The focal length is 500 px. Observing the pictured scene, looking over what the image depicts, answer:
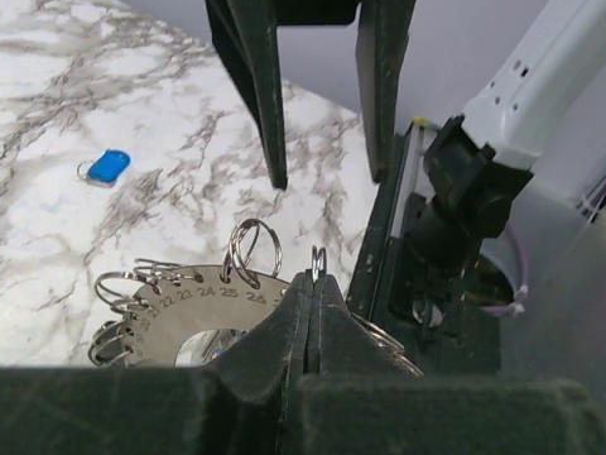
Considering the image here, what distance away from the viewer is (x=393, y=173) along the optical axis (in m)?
0.624

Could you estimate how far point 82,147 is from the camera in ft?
1.525

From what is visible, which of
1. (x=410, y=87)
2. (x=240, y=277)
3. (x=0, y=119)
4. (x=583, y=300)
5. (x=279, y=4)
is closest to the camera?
(x=240, y=277)

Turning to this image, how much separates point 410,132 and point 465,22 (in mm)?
167

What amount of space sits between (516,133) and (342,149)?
0.882ft

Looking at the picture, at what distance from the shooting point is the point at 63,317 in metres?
0.339

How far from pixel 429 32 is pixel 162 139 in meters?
0.396

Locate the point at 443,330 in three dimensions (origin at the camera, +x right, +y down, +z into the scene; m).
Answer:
(0.127, 0.093, 0.438)

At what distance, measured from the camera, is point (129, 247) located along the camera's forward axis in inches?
15.72

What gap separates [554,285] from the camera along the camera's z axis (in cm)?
55.7

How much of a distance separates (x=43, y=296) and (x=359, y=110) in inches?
21.22

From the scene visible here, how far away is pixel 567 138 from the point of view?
27.00 inches

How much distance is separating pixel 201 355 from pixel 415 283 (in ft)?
0.716

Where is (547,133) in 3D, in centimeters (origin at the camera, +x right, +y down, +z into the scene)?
(19.5, -7.5, 38.1)

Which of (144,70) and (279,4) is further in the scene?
(144,70)

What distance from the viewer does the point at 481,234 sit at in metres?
0.438

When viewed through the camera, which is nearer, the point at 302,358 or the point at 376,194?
the point at 302,358

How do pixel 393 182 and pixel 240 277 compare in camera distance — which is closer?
pixel 240 277

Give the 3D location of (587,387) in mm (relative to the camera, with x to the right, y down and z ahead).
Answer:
(271, 152, 452)

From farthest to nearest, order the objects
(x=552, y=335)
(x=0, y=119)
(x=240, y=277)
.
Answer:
(x=552, y=335)
(x=0, y=119)
(x=240, y=277)

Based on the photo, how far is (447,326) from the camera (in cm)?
44.3

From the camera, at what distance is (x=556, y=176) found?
722mm

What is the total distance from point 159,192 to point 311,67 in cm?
37.8
